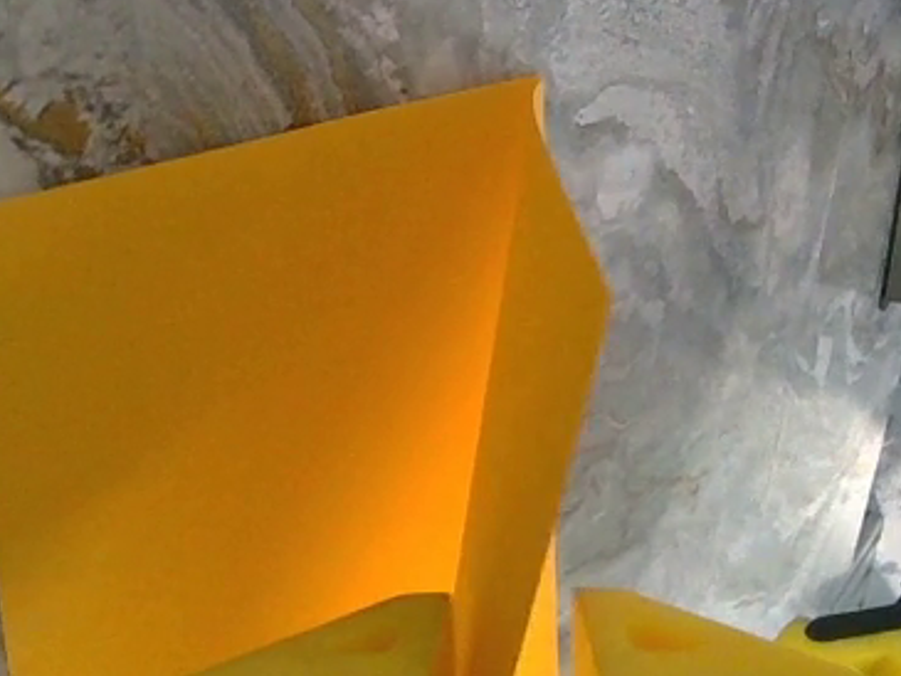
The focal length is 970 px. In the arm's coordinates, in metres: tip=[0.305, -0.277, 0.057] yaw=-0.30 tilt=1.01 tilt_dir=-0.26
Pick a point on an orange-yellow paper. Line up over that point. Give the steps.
Orange-yellow paper: pixel (280, 368)
Where the gripper would land: (219, 506)
Error right in the picture: about 0.010 m
Error up in the picture: about 0.014 m
Picture right, in the arm's axes = (cos(yaw), sin(yaw)) = (cos(-0.30), sin(-0.30)) = (0.955, -0.296)
Picture up, in the arm's axes = (-sin(yaw), cos(yaw)) = (0.296, 0.955)
Move = error right * picture right + error up * picture up = 0.010 * (0.955, -0.296) + 0.014 * (0.296, 0.955) = (0.014, 0.010) m
New position = tip + move = (0.305, -0.277) + (0.014, 0.010) = (0.319, -0.267) m
Distance to move = sqrt(0.014^2 + 0.010^2) = 0.017 m
Lined up already (within 0.02 m)? 0.017 < 0.02, so yes
